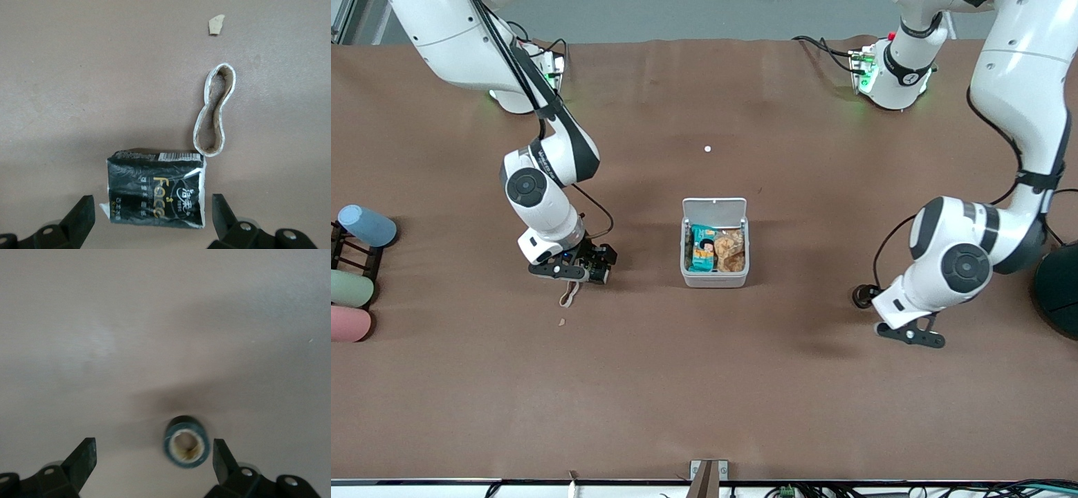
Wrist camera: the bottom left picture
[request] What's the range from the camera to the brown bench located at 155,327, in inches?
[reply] 7.9 in
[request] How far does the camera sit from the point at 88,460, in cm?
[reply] 13.7 cm
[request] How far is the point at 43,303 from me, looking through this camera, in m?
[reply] 0.200 m
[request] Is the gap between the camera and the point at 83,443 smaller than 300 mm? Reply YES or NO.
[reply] YES
